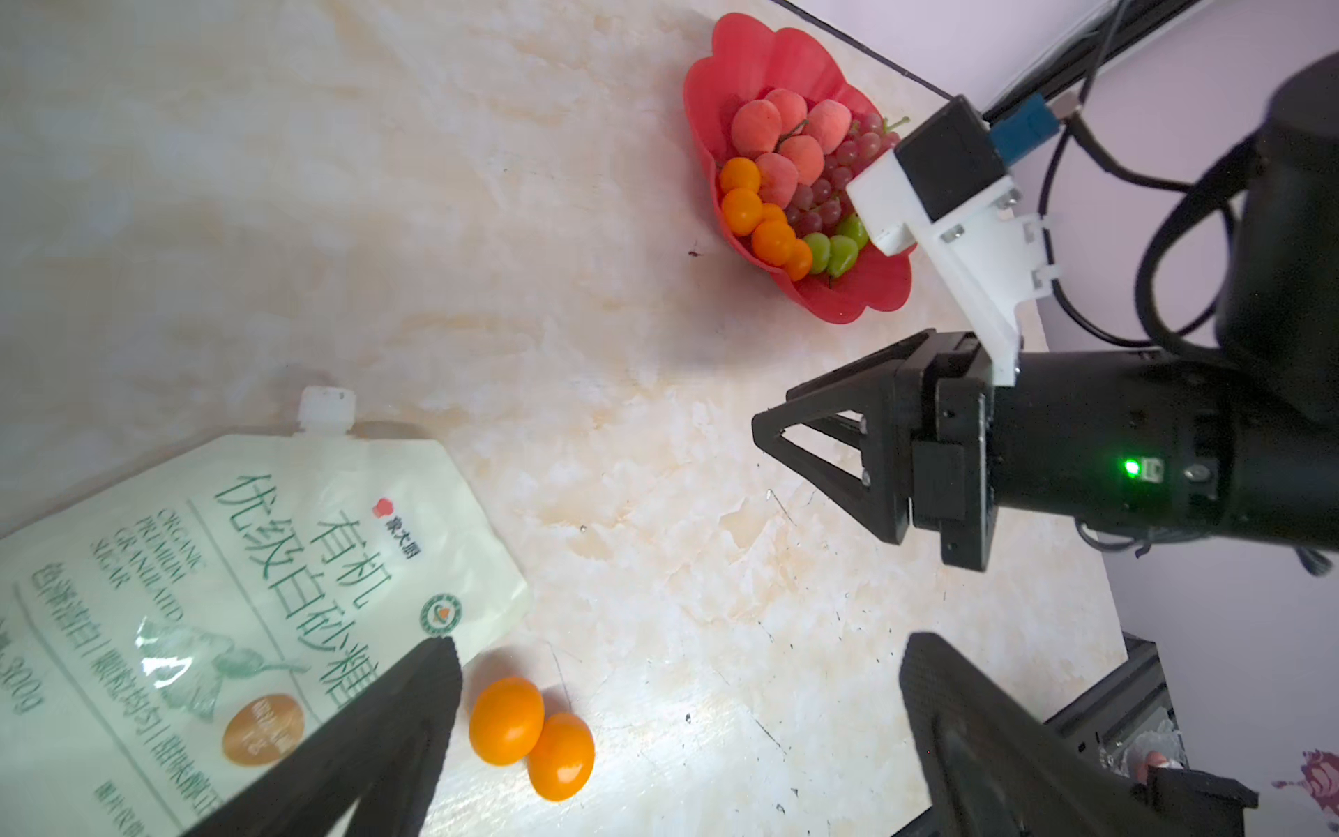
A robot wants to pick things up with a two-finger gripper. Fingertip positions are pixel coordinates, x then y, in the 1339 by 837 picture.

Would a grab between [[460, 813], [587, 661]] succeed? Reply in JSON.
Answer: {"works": true}

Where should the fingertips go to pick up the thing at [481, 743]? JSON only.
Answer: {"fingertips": [[492, 789], [561, 672]]}

